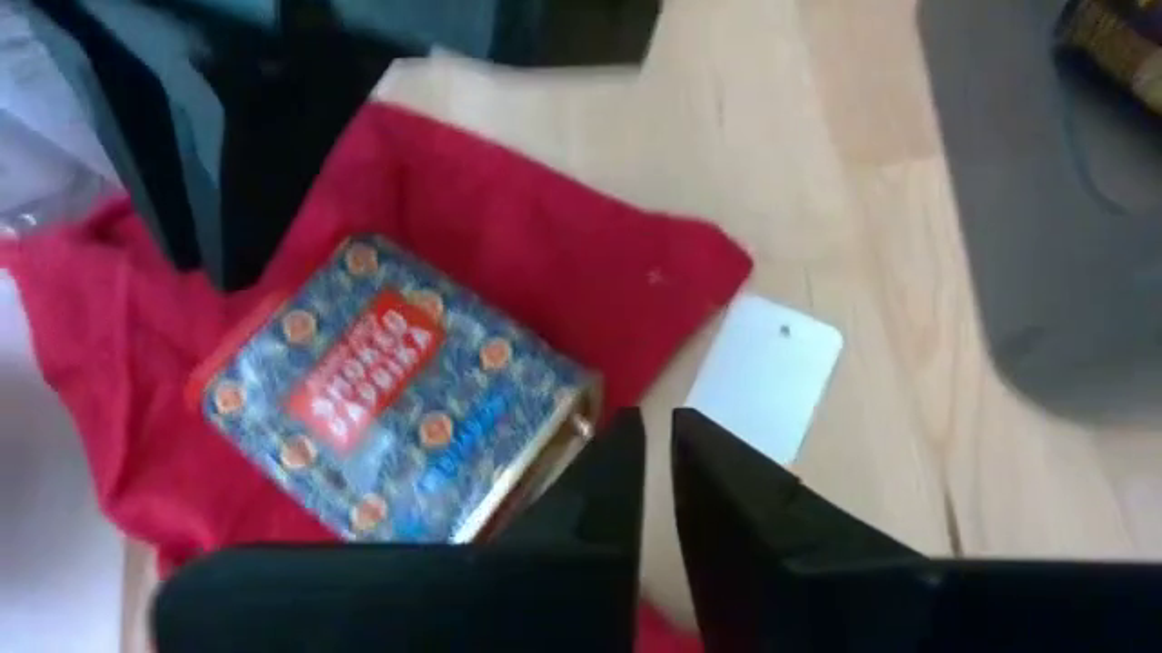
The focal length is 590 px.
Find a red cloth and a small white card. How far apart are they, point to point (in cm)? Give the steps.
Red cloth: pixel (610, 274), depth ≈ 18.7 cm
Small white card: pixel (765, 374), depth ≈ 18.0 cm
Gap in the image plane ≈ 5.6 cm
Depth gap = 18.7 - 18.0 = 0.7 cm
Straight-line distance = sqrt(gap in the image plane^2 + depth gap^2) = sqrt(5.6^2 + 0.7^2) = 5.6 cm
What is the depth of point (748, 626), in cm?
6.4
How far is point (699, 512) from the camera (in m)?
0.082
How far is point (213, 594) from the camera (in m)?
0.036
